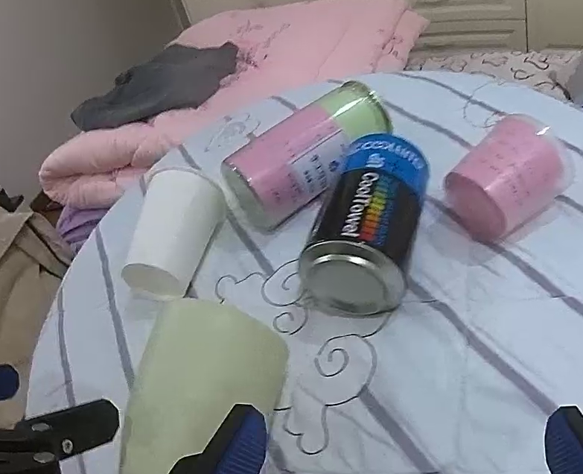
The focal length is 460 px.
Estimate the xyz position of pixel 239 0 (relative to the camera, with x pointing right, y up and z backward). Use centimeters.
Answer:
(-31.3, 115.2, -204.4)

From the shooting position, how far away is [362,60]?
3.630 ft

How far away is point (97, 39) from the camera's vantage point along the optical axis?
2.849 meters

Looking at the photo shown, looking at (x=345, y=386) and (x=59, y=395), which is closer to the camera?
(x=345, y=386)

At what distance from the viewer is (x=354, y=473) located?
20.3cm

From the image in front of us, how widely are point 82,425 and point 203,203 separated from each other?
0.221m

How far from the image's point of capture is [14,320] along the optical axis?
32.26 inches

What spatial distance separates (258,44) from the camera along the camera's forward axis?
1266mm

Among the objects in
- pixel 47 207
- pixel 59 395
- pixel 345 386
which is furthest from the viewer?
pixel 47 207

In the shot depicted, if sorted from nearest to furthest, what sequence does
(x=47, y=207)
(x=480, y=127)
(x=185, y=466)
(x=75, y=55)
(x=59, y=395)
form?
(x=185, y=466) → (x=59, y=395) → (x=480, y=127) → (x=47, y=207) → (x=75, y=55)

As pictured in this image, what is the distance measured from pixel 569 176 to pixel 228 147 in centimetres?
34.8

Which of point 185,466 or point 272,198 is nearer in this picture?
point 185,466

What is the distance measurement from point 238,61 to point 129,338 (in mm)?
1084

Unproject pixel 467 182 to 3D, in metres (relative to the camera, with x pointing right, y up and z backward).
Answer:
(0.107, 0.035, -0.268)

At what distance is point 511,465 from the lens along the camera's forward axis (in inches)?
6.91

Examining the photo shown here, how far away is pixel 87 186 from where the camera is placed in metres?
1.197

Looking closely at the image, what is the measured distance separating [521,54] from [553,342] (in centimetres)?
150.2

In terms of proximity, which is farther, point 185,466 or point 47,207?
point 47,207

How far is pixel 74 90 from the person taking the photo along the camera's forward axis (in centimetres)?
273.7

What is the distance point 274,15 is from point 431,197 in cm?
136.0

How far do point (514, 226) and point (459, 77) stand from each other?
264 millimetres

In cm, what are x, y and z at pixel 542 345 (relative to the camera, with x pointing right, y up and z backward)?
(13.3, -5.7, -21.4)

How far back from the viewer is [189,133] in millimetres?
996
